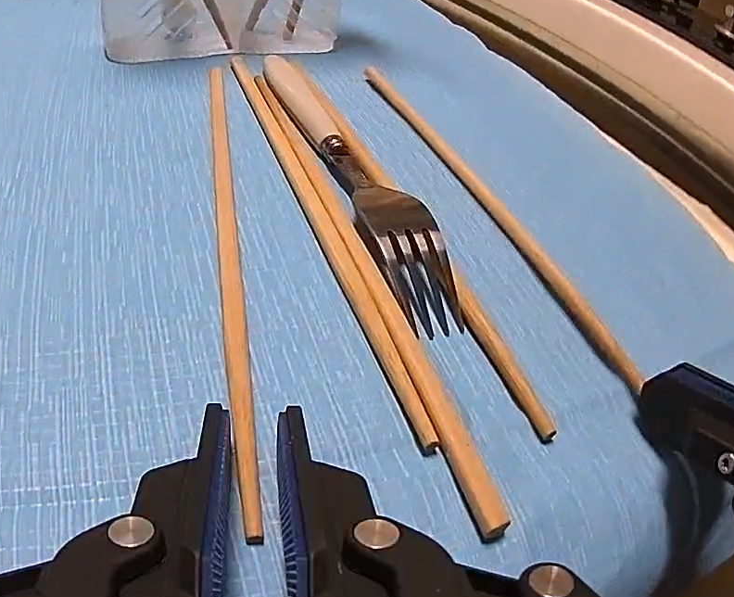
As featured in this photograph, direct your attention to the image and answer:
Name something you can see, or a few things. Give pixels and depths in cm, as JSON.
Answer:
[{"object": "fork", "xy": [395, 222], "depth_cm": 18.3}]

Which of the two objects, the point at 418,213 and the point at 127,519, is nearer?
the point at 127,519

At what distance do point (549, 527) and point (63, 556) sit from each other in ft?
0.355

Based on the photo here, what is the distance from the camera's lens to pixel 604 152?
0.966ft

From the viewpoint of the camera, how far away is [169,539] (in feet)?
0.251

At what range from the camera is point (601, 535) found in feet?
0.422

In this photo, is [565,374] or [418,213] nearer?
[565,374]

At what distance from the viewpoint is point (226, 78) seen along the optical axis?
27.3 cm

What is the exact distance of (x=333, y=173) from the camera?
0.218 m

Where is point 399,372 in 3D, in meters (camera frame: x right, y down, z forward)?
(0.009, 0.019, 0.147)

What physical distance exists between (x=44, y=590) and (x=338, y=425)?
86mm

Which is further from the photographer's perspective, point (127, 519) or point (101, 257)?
point (101, 257)

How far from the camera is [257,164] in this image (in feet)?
0.710

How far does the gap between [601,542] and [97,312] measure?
14.9 cm

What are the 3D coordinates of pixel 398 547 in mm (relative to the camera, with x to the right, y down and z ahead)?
(6, 36, 78)

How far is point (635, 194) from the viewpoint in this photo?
0.264m

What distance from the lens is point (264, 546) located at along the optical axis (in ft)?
0.363

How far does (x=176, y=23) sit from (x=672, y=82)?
1.052ft
